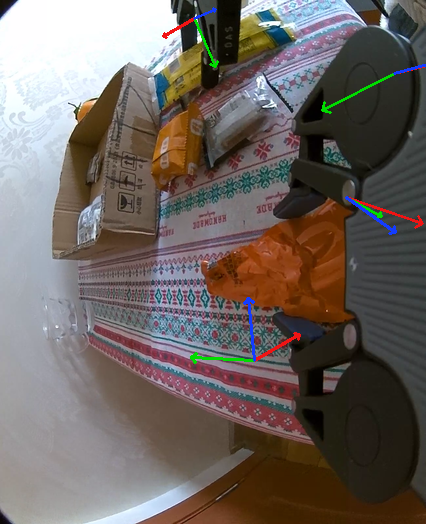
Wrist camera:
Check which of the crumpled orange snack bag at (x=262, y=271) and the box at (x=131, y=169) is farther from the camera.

the box

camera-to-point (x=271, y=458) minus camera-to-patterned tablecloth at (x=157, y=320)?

0.423 m

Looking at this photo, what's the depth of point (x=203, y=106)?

0.227 m

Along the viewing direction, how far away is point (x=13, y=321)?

0.336 m

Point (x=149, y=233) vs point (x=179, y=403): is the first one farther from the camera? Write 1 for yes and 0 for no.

0

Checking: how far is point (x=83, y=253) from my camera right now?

0.310 m

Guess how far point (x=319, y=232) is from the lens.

0.119 m

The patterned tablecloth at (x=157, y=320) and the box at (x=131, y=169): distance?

0.167 m

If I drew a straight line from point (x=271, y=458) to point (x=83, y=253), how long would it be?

0.913 m

